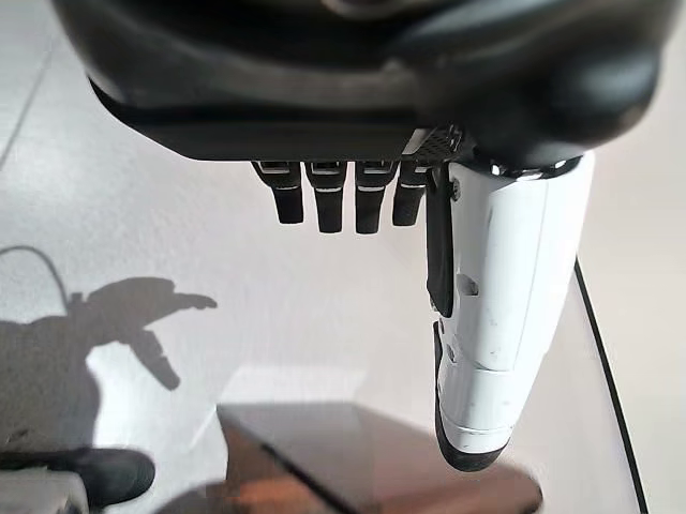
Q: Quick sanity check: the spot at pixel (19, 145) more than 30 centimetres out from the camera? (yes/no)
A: yes
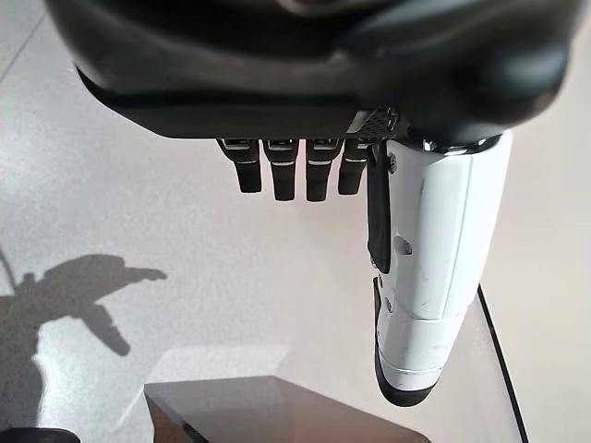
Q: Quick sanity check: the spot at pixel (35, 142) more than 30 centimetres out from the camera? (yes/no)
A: yes
